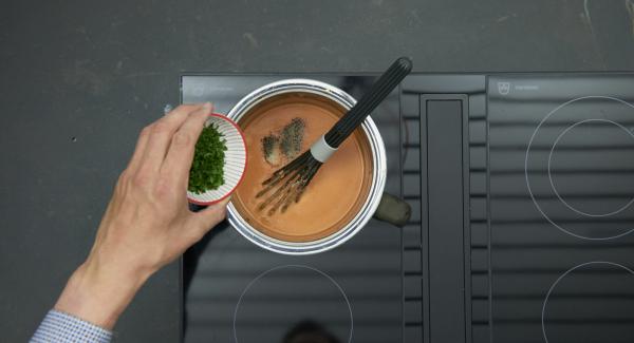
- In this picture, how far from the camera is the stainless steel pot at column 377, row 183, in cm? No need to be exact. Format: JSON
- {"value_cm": 103}
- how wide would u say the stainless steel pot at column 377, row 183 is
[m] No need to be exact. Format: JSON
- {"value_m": 0.20}
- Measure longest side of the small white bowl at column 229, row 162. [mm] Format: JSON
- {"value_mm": 97}
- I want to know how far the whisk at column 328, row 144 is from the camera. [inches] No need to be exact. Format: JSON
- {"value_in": 40}
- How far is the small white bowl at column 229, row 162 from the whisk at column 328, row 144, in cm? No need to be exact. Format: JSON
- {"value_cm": 12}
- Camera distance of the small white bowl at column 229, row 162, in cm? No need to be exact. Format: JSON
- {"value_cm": 102}
